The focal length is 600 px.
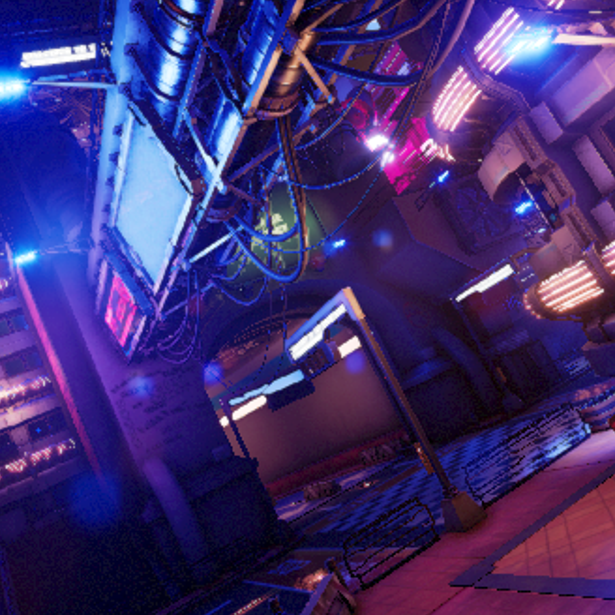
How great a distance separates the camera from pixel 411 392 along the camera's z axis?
126 feet

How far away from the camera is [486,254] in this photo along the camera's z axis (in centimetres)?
3499

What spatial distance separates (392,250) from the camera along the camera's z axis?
35.4 metres

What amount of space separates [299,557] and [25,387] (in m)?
24.8

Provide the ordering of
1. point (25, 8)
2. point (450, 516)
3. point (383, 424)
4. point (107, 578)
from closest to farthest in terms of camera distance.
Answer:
point (450, 516) < point (107, 578) < point (383, 424) < point (25, 8)

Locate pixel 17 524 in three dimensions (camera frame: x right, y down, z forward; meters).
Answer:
(-18.52, 13.77, 37.46)

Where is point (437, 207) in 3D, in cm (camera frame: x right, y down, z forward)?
(740, -579, 3488)

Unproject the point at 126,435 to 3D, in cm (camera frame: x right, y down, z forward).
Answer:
(-889, 625, 2891)

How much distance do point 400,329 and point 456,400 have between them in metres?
5.41

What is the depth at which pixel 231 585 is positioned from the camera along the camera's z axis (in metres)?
24.4

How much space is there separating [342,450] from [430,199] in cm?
2243

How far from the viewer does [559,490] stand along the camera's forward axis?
15.6 m

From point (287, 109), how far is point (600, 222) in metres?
6.94

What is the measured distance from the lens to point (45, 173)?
30132mm

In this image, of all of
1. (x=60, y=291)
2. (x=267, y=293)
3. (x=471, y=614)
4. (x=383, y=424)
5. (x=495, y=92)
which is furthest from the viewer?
(x=383, y=424)

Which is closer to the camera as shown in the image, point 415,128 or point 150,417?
point 150,417

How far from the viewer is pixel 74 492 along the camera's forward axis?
39275 mm

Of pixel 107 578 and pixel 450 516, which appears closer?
pixel 450 516

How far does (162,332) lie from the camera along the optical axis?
89.9 ft

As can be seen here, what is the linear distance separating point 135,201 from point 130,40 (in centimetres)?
480

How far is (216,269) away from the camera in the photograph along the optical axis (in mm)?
21738

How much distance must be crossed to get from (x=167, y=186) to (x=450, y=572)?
1183 cm

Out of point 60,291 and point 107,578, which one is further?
point 60,291
